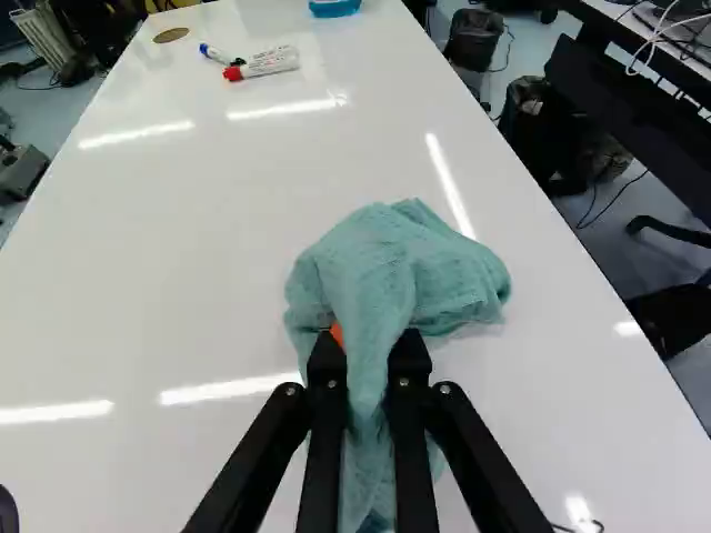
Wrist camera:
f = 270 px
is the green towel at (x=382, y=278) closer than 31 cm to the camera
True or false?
true
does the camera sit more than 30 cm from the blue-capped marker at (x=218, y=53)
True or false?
true
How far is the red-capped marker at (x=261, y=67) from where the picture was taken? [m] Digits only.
0.420
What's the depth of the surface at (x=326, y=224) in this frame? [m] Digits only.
0.267
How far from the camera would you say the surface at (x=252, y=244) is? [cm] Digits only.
25.9
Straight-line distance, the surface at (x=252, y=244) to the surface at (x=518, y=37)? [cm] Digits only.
311.7
